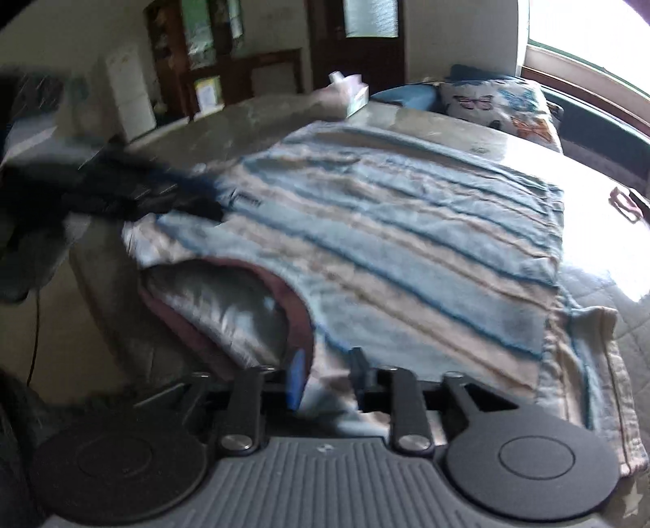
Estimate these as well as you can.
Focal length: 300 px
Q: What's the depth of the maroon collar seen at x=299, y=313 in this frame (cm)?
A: 20.1
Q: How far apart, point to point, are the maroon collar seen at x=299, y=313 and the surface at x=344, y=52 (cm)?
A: 263.5
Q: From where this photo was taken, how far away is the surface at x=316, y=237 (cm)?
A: 26.4
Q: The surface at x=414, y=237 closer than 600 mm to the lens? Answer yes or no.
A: yes
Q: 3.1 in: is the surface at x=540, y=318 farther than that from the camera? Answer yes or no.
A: yes
